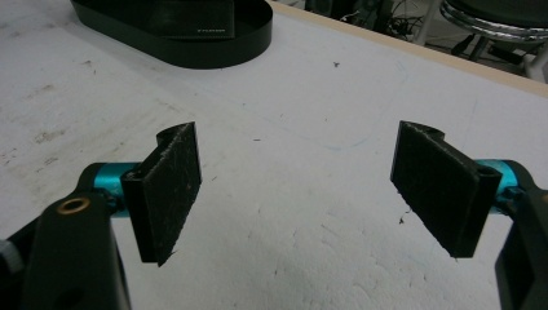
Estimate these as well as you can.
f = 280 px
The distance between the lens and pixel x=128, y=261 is 6.4 inches.
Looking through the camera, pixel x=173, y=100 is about 10.4 inches away.
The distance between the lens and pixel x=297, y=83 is 11.4 inches.
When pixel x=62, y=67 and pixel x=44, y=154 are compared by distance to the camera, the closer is pixel x=44, y=154.
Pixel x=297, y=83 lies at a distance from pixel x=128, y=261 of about 8.5 inches.
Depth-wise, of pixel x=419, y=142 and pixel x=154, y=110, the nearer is pixel x=419, y=142.
